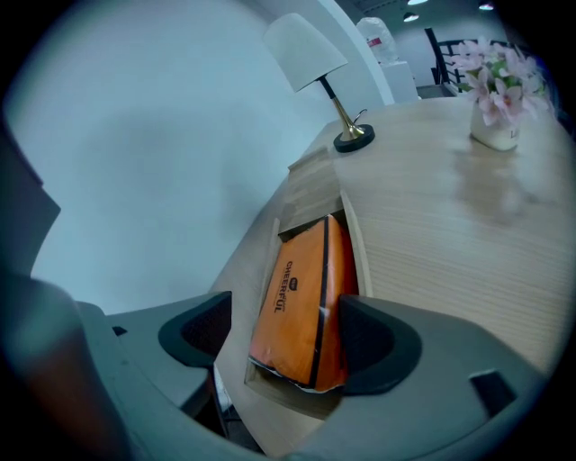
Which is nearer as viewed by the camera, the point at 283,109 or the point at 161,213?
the point at 161,213

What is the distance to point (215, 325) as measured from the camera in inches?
2.52

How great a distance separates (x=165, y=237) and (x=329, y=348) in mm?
438

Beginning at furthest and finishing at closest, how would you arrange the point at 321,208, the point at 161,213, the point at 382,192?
the point at 161,213, the point at 382,192, the point at 321,208

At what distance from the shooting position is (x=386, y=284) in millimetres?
138

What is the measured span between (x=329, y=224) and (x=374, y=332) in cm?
9.0

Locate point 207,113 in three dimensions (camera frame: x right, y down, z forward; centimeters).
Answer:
(-22.8, -34.2, 30.5)

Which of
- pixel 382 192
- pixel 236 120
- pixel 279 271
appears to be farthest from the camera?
pixel 236 120

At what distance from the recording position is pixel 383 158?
0.243 m

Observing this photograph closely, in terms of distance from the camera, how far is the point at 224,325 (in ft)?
0.244

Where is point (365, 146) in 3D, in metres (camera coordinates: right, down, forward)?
(0.223, -0.221, 0.304)

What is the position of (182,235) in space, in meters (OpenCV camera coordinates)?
(-0.292, 0.022, 0.340)

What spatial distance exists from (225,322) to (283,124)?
609 millimetres

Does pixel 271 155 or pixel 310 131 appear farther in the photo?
pixel 310 131

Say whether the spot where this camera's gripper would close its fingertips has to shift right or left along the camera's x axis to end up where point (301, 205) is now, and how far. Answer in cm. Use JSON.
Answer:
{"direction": "right", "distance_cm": 3.4}

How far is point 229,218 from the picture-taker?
16.37 inches

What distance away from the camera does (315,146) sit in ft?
1.665

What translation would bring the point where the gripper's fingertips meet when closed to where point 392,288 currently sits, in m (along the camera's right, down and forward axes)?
(0.139, 0.020, 0.024)

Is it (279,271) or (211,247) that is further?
(211,247)

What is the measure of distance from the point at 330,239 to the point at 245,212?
14.62 inches

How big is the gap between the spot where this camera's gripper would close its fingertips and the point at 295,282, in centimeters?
1.9

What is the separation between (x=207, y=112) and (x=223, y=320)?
50.4 centimetres

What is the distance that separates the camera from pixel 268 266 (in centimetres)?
17.0

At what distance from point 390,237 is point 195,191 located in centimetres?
45.5

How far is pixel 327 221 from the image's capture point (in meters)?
0.122

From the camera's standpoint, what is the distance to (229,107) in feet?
1.098

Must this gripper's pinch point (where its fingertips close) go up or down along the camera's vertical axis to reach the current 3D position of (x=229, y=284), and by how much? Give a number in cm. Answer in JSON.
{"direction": "down", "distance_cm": 10.6}
